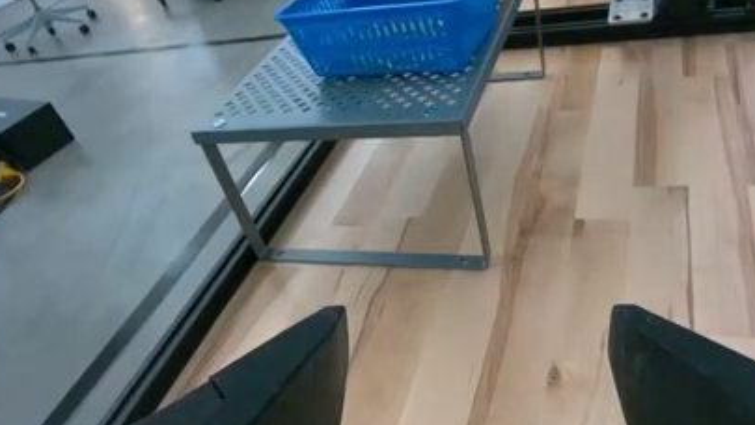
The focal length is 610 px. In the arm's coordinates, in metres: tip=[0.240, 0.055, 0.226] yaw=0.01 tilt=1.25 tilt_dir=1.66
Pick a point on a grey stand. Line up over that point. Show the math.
Grey stand: pixel (288, 105)
Where the gripper would land: below the image
Gap right in the image ≈ -0.145 m
Gap up in the image ≈ 0.335 m
Image right, in the arm's axes = (cos(yaw), sin(yaw)) = (cos(0.01), sin(0.01)) = (1.000, 0.010)
Image up, in the arm's axes = (-sin(yaw), cos(yaw)) = (-0.010, 1.000)
Move = gap right × image right + gap up × image up = -0.145 × (1.000, 0.010) + 0.335 × (-0.010, 1.000) = (-0.148, 0.334) m
New position = tip + move = (0.240, 0.055) + (-0.148, 0.334) = (0.092, 0.389) m
Distance to move = √((-0.148)² + 0.334²) = 0.365 m
Lined up before moving (within 0.02 m)? 0.365 ≥ 0.02, so no
